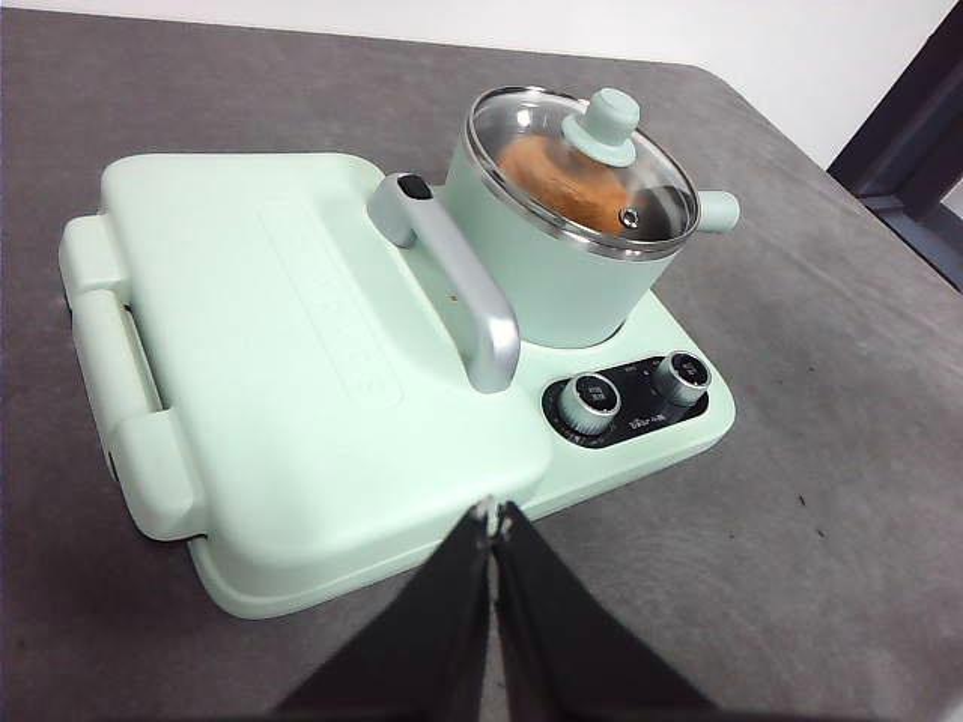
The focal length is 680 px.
**For the mint-green knob @ (599,134), is its width over 3 centimetres? (yes/no)**
yes

**i need the depth for the lid @ (560,157)
Roughly is fine. Don't use digits.**
forty-three centimetres

